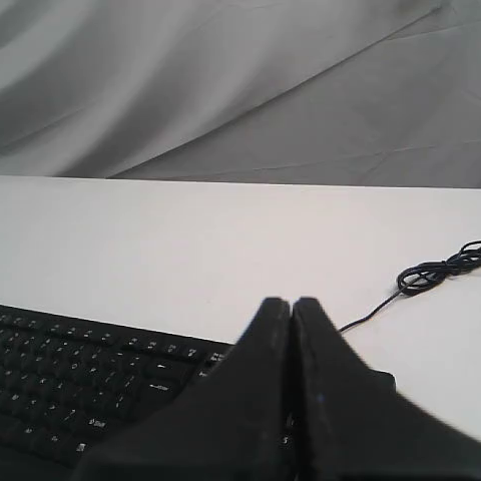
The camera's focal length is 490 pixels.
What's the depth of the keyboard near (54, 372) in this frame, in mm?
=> 387 mm
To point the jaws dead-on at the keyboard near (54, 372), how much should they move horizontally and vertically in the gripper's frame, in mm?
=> 177 mm to the left, then 171 mm down
